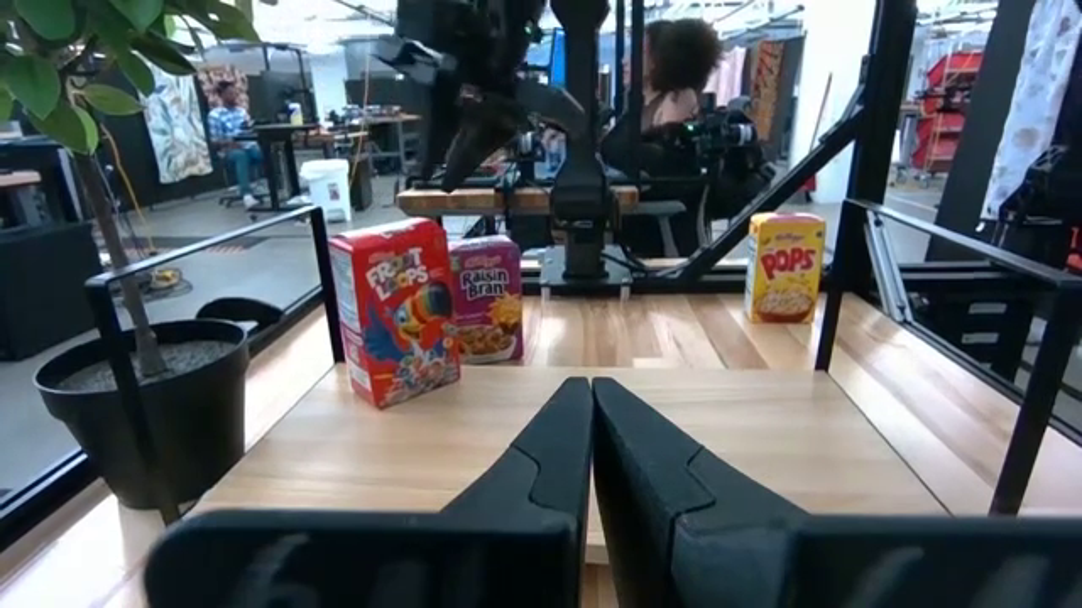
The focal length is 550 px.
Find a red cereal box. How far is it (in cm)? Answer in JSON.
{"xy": [389, 259], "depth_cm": 36.9}
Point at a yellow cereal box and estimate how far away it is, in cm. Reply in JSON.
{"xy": [786, 233], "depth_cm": 60.4}
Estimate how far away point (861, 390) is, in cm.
48.4
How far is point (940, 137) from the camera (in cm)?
417.6
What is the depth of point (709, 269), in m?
0.739
